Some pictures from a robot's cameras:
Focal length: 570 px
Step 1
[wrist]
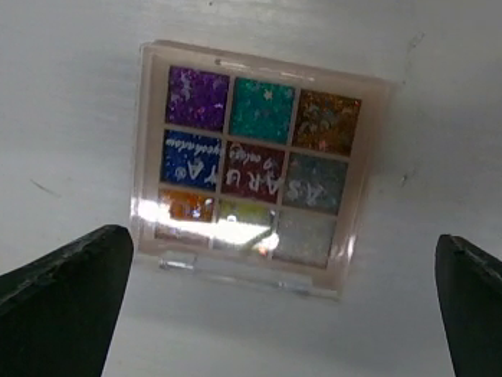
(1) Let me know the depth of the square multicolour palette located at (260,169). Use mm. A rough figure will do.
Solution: About 174 millimetres.
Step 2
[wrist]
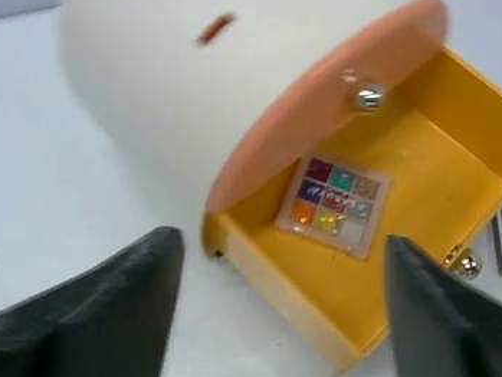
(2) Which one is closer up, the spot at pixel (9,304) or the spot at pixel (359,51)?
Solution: the spot at pixel (359,51)
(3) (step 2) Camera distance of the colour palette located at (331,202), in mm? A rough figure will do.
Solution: Depth: 415 millimetres.
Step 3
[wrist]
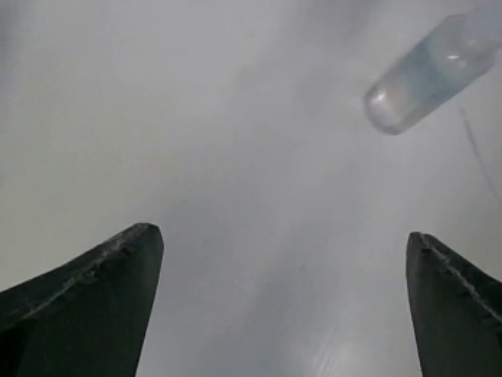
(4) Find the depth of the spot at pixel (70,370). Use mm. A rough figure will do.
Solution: Looks like 102 millimetres.
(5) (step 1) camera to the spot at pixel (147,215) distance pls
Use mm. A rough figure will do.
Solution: The depth is 188 millimetres.
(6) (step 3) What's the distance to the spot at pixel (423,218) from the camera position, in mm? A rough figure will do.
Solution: The depth is 384 millimetres.
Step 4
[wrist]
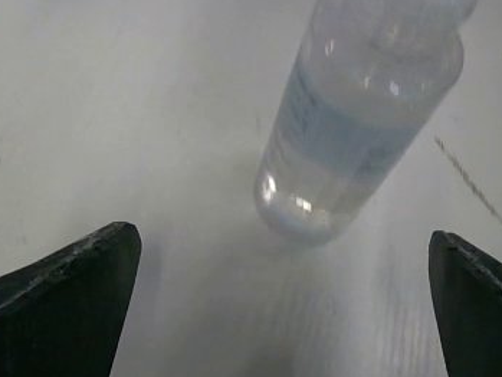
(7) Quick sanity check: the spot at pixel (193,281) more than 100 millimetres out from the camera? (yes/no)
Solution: Yes
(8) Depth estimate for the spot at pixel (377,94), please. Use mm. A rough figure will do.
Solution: Roughly 135 millimetres from the viewpoint.
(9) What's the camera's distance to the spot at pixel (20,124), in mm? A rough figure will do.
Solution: About 214 millimetres from the camera.
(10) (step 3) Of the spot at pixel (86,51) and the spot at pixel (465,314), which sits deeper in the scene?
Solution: The spot at pixel (86,51) is deeper.
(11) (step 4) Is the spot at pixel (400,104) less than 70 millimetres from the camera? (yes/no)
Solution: No
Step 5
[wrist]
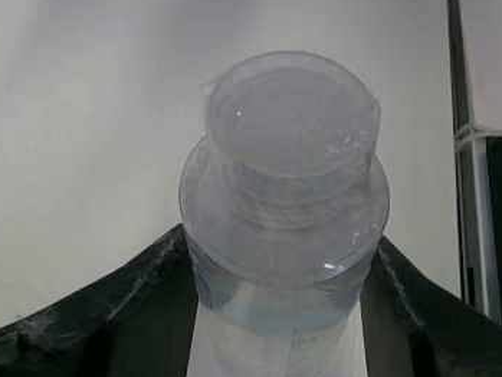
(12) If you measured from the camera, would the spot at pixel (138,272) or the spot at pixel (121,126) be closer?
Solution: The spot at pixel (138,272) is closer.
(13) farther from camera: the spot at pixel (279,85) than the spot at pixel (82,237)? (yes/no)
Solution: No
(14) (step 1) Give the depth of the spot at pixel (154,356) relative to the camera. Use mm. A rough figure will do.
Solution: Roughly 208 millimetres.
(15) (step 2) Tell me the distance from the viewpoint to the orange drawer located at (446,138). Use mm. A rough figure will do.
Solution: Roughly 454 millimetres from the viewpoint.
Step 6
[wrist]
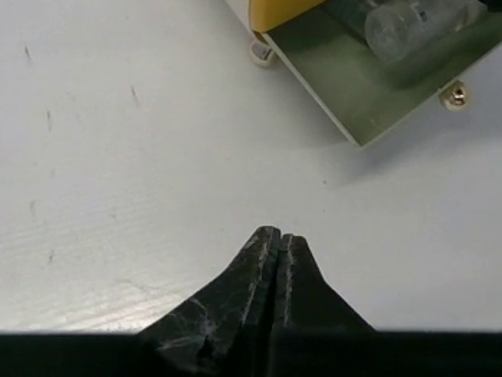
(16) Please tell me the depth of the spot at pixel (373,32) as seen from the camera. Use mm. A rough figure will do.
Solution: I'd say 389 millimetres.
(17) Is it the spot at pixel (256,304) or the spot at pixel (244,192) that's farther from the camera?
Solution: The spot at pixel (244,192) is the farther one.
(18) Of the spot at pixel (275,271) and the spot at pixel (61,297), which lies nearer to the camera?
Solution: The spot at pixel (275,271), I think.
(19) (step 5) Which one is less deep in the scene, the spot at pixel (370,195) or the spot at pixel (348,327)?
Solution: That's the spot at pixel (370,195).
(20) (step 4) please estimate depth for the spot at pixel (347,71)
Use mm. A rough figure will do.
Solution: That's 135 millimetres.
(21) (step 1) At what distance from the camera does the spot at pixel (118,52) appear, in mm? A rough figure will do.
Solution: About 171 millimetres.
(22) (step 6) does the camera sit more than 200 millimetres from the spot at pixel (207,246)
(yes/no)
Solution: Yes
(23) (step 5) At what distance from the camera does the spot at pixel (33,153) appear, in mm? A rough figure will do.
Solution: That's 288 millimetres.
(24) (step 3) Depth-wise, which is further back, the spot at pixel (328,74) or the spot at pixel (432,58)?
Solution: It would be the spot at pixel (328,74).
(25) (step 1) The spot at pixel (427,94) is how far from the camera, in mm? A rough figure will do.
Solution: The depth is 160 millimetres.
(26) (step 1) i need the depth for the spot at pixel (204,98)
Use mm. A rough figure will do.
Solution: About 169 millimetres from the camera.
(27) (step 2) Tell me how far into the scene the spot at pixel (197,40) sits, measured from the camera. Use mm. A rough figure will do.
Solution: 312 millimetres from the camera.
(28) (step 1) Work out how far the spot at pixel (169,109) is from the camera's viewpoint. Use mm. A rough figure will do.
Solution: About 173 millimetres.
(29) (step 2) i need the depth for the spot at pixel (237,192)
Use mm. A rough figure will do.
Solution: 327 millimetres or so.
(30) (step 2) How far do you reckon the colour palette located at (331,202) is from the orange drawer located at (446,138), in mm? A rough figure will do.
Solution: They're about 120 millimetres apart.
